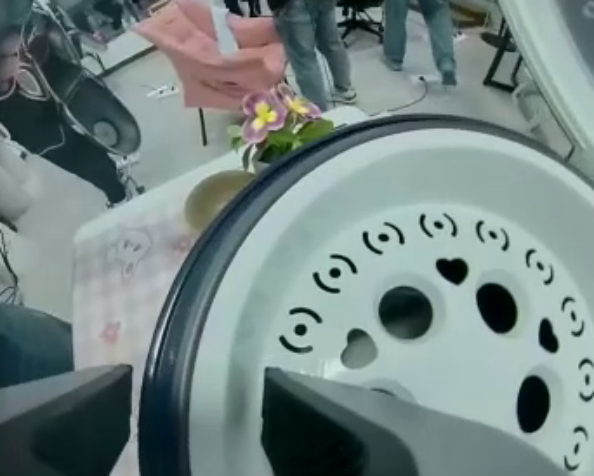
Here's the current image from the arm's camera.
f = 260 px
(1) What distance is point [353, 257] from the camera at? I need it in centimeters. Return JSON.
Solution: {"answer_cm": 12.9}
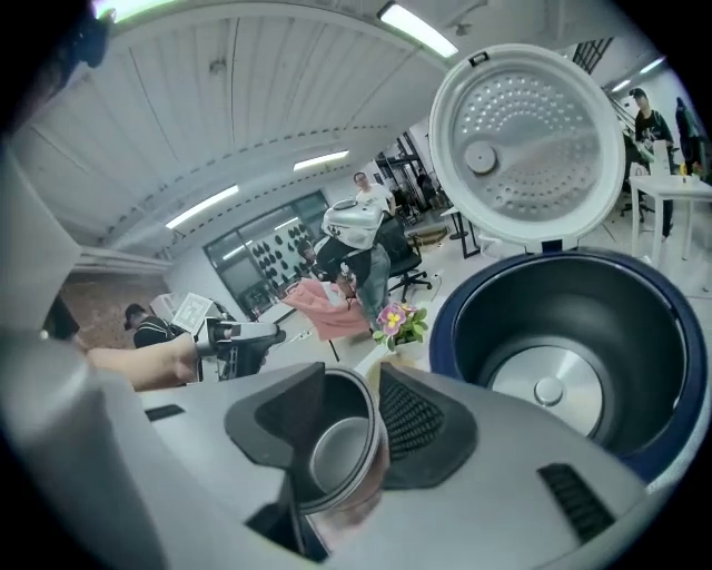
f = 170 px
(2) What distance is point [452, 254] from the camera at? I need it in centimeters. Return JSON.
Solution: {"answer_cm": 251.5}
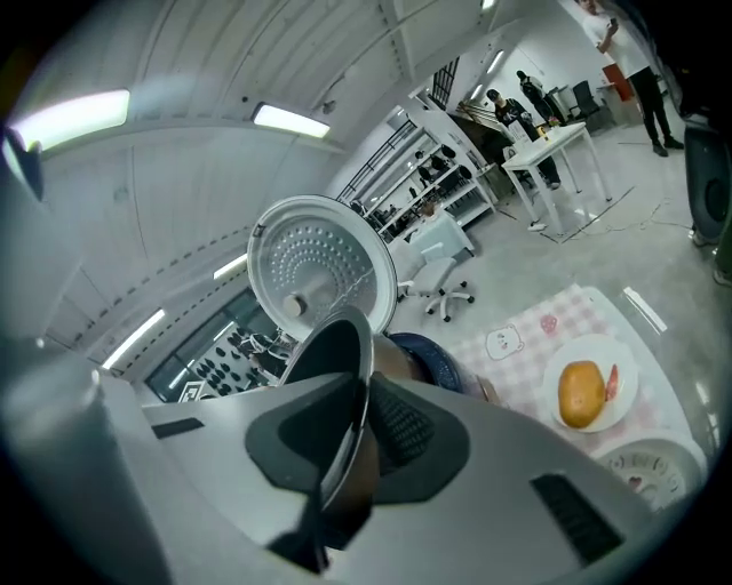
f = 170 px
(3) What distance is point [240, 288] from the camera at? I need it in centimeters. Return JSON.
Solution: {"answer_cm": 408.4}
